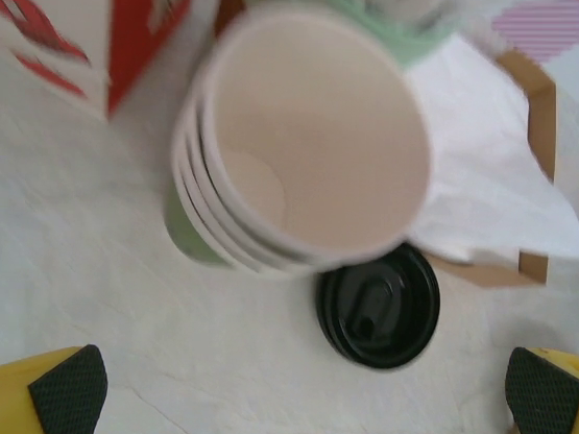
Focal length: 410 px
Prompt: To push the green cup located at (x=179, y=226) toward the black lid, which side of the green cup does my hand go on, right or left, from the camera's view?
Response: Left

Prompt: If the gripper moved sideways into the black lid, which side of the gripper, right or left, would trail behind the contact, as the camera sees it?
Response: Left

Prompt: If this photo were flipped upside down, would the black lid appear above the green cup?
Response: Yes

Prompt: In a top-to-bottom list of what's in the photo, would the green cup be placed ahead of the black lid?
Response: Yes

